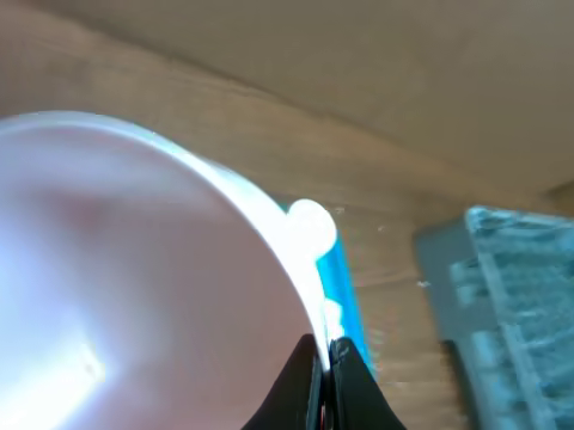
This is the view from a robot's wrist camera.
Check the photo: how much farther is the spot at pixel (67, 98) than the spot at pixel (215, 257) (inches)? The gap is 10.5 inches.
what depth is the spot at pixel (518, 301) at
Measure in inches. Around 24.7 inches.
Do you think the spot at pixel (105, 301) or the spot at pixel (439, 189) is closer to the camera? Should be the spot at pixel (105, 301).
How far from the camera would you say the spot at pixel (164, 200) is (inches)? 5.3 inches from the camera.
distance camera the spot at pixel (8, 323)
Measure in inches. Somewhere near 5.1 inches.
